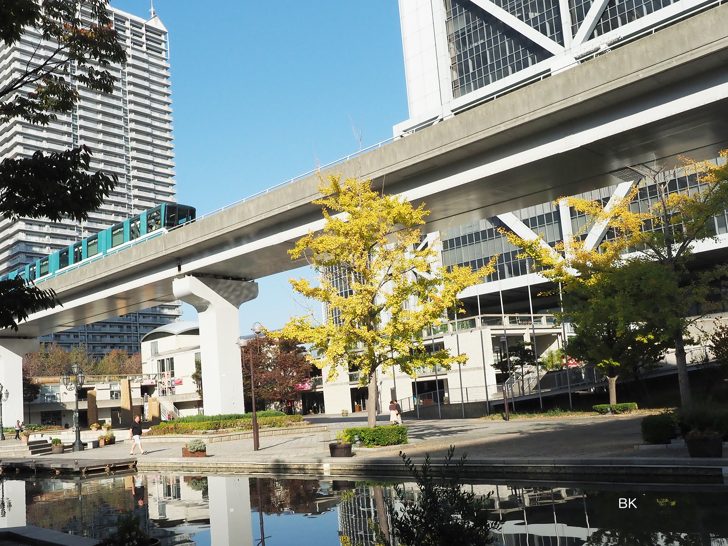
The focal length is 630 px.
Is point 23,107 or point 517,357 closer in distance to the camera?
point 23,107

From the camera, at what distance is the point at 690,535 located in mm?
7867

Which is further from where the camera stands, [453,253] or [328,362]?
[453,253]

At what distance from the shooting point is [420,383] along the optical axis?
58.8 metres

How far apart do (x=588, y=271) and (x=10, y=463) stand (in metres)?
26.4

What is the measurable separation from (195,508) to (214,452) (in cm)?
1189

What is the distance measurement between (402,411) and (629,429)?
90.9 ft

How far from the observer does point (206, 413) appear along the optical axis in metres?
32.1

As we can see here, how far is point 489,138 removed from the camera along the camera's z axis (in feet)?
62.4

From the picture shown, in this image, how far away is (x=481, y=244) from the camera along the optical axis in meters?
63.2

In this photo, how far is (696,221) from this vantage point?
58.5ft

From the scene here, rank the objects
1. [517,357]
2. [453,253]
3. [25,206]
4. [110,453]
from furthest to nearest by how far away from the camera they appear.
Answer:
1. [453,253]
2. [517,357]
3. [110,453]
4. [25,206]

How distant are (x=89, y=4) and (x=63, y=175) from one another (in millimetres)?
3722

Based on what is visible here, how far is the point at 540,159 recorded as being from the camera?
62.0 feet

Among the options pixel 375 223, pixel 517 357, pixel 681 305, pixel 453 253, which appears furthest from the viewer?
pixel 453 253

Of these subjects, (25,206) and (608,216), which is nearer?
(25,206)

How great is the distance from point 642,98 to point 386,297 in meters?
9.47

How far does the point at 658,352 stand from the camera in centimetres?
2858

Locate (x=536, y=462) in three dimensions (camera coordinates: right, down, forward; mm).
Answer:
(3742, 4120, 13750)

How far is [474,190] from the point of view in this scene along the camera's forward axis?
21453mm

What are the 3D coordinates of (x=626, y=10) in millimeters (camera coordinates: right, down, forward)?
(24791, -24753, 59812)

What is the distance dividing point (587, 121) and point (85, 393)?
64.6 meters

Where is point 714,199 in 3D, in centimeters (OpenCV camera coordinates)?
(959, -201, 1734)
